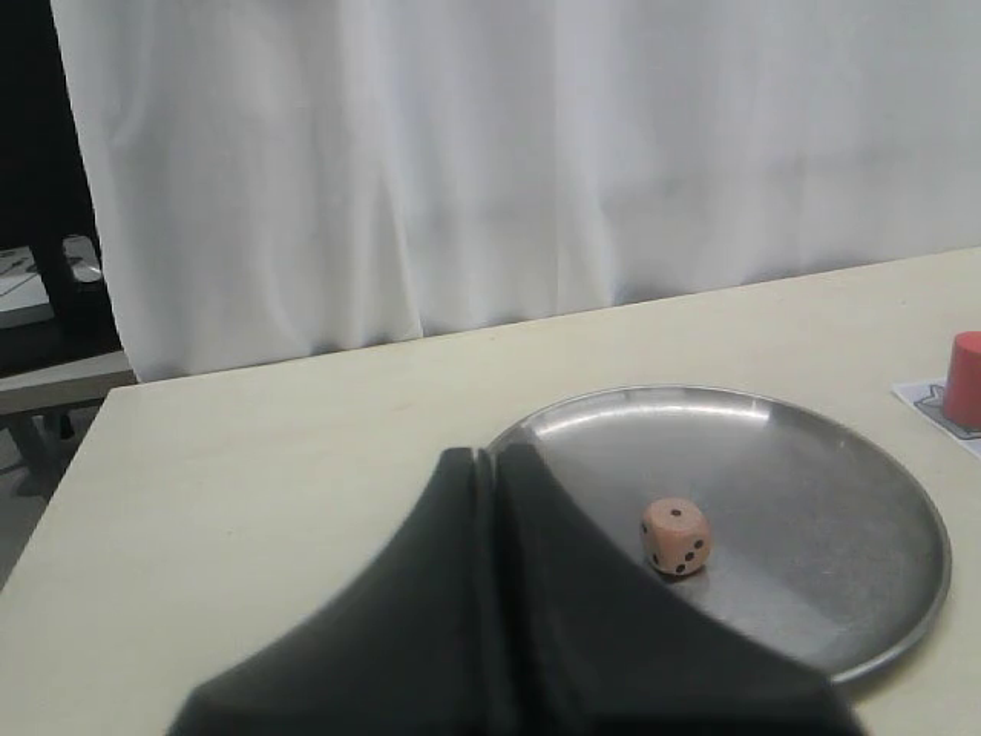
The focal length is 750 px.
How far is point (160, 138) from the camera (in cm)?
58.7
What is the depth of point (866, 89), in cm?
68.3
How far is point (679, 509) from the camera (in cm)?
38.9
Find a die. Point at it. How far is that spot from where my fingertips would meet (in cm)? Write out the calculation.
Where the fingertips would meet: pixel (498, 535), depth: about 12.0 cm
Die: pixel (675, 537), depth: about 37.6 cm
Forward = object depth - fingertip depth = 37.6 - 12.0 = 25.6 cm
Right of the fingertips: about 9.1 cm
Down from the fingertips: about 6.9 cm
Total distance = sqrt(forward^2 + right^2 + down^2) = sqrt(25.6^2 + 9.1^2 + 6.9^2) = 28.0 cm
